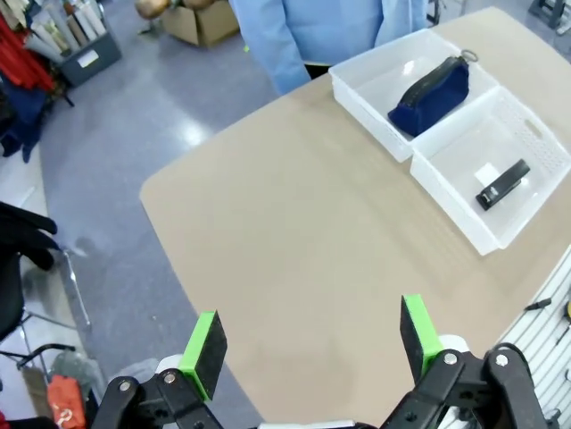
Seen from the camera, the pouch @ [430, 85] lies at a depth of 49.1cm.
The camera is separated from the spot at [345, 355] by 43.4cm.
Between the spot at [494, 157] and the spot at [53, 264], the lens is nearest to the spot at [494, 157].
